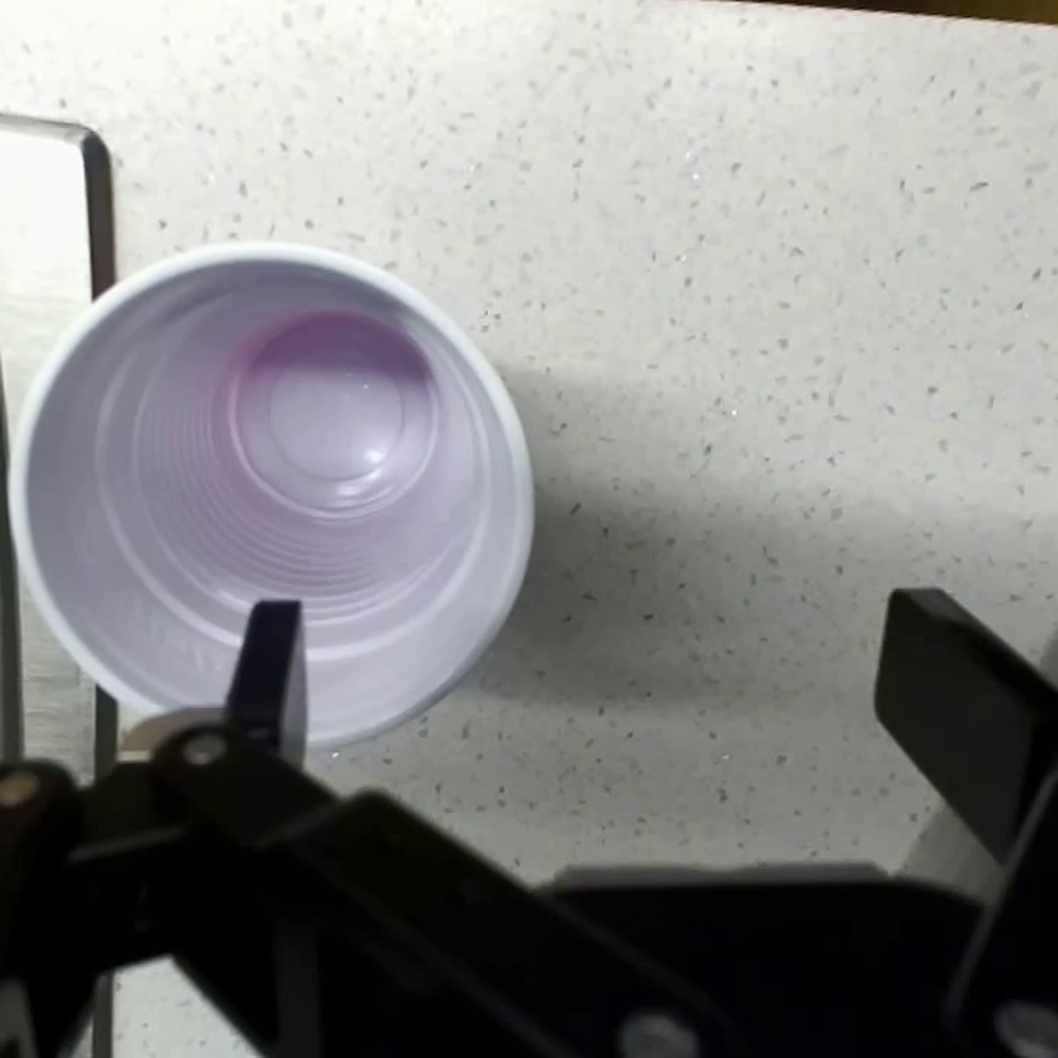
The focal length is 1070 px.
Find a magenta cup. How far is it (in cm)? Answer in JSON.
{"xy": [274, 443], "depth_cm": 30.6}
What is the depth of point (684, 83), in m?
0.280
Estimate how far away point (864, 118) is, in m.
0.280
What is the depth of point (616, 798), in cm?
32.8
